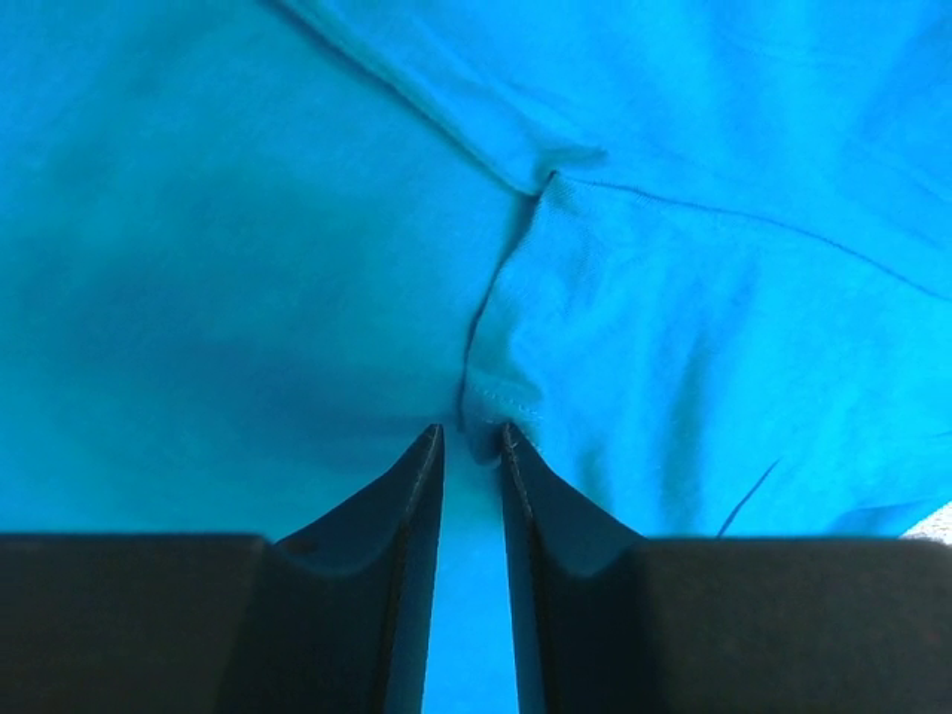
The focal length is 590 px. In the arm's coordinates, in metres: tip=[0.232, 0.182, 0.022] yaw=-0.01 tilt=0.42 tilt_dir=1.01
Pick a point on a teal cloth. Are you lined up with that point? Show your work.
Teal cloth: pixel (308, 231)
Spot straight below the gripper: (465, 422)
Error right in the image ≈ -0.033 m
Error up in the image ≈ 0.054 m
Image right, in the arm's axes = (cos(yaw), sin(yaw)) = (cos(-0.01), sin(-0.01)) = (1.000, -0.010)
Image up, in the arm's axes = (-sin(yaw), cos(yaw)) = (0.010, 1.000)
Move = error right × image right + error up × image up = -0.033 × (1.000, -0.010) + 0.054 × (0.010, 1.000) = (-0.032, 0.054) m
Target = tip + move = (0.232, 0.182) + (-0.032, 0.054) = (0.200, 0.236) m
Distance to move = √((-0.032)² + 0.054²) = 0.063 m
Lined up (within 0.02 m)? 0.063 ≥ 0.02, so no
